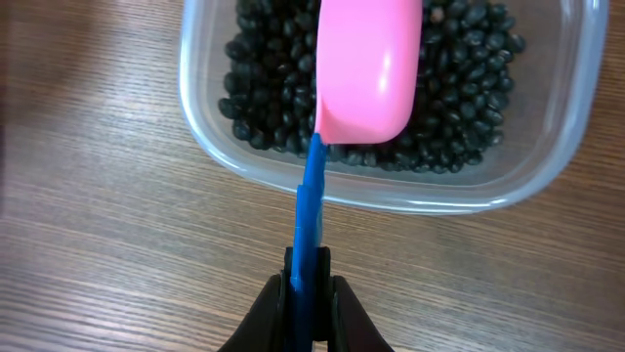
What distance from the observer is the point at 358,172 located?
0.16 meters

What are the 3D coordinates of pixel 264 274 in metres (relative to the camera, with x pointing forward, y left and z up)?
(0.208, 0.030, -0.065)

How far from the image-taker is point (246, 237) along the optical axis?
8.16 inches

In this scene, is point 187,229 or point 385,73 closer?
point 385,73

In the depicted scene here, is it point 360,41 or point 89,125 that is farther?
point 89,125

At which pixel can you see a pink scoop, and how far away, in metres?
[366,68], 0.118 metres

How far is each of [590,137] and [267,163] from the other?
0.19m

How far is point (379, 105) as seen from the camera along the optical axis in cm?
12.2

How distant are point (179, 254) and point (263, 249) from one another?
0.06 m

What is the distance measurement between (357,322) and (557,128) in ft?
0.37

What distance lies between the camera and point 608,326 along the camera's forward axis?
0.628ft

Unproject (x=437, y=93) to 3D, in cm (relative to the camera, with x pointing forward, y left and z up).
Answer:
(16.3, -6.7, 4.2)

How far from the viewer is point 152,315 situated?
0.711 ft

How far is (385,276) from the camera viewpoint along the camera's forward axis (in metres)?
0.20

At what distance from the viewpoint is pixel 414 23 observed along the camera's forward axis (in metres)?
0.12

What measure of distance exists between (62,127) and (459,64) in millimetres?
251

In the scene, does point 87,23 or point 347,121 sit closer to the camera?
point 347,121

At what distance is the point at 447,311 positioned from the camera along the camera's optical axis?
199 mm
